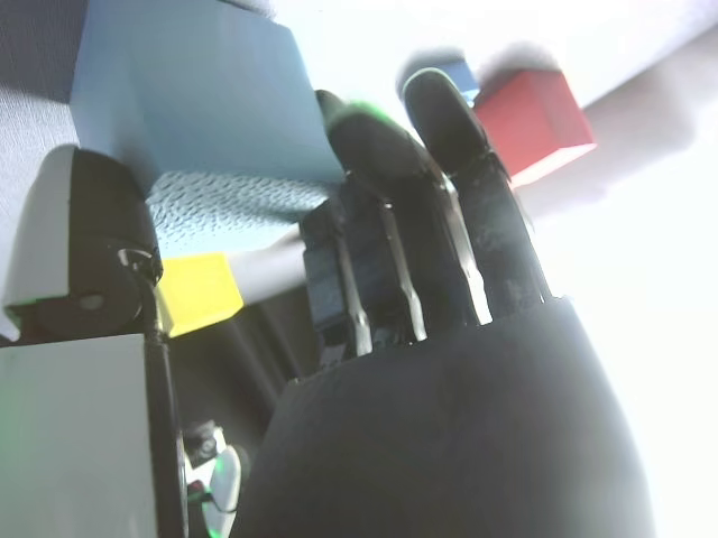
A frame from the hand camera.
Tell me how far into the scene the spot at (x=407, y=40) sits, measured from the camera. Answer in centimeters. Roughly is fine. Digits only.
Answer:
17
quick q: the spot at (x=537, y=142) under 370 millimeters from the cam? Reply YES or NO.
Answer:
YES
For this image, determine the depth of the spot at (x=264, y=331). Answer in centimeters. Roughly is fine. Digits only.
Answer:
95
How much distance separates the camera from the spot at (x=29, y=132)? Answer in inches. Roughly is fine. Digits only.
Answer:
5
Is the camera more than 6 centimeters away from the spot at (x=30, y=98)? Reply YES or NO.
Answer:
YES
